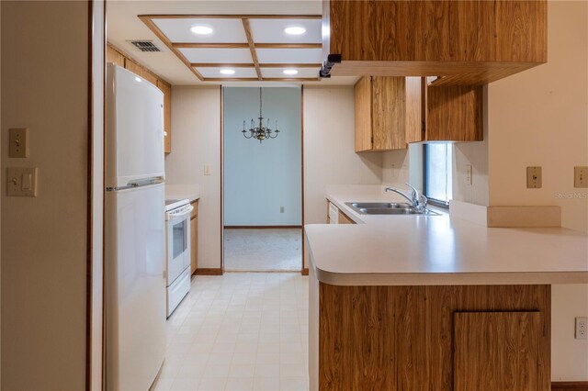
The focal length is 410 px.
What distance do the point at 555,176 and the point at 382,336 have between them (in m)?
1.26

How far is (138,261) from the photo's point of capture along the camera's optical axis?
78.4 inches

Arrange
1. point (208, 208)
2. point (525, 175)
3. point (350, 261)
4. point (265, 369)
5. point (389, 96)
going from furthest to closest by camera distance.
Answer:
point (208, 208)
point (389, 96)
point (265, 369)
point (525, 175)
point (350, 261)

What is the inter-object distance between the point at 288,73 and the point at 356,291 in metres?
3.00

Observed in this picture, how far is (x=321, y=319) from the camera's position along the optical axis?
4.31 feet

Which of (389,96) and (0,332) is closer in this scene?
(0,332)

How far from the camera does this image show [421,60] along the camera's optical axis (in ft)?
4.68

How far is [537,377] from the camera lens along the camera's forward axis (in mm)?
1325

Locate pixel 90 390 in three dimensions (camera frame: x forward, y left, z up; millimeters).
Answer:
(1559, 774, -742)

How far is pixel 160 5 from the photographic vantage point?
7.53 feet

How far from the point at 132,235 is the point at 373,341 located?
1.21m

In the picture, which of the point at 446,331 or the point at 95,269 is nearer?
the point at 446,331

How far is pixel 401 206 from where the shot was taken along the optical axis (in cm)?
342

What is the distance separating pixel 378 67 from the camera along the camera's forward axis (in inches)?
60.8

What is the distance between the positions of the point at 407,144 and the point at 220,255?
241 centimetres

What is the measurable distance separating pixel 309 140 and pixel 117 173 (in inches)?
117

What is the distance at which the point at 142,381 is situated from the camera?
6.68ft

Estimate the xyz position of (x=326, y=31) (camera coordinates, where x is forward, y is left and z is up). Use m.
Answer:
(1.48, -0.12, 0.59)

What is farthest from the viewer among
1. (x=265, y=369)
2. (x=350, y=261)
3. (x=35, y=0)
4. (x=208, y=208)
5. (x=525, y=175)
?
(x=208, y=208)

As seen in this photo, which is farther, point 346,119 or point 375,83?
point 346,119

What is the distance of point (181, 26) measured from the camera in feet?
8.57

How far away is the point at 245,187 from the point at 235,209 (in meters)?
0.47

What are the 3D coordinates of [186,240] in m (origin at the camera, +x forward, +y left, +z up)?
(3.80, 1.00, -0.41)
